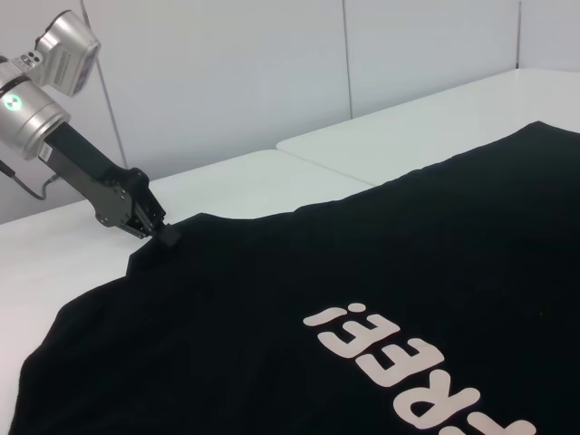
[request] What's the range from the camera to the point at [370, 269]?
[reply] 47.5 centimetres.
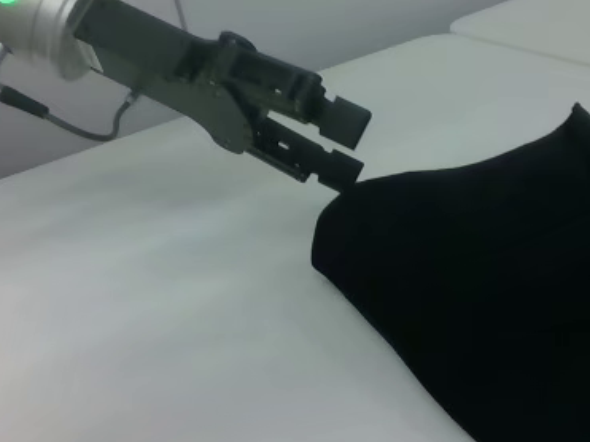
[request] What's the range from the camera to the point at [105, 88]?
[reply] 81.9 centimetres.
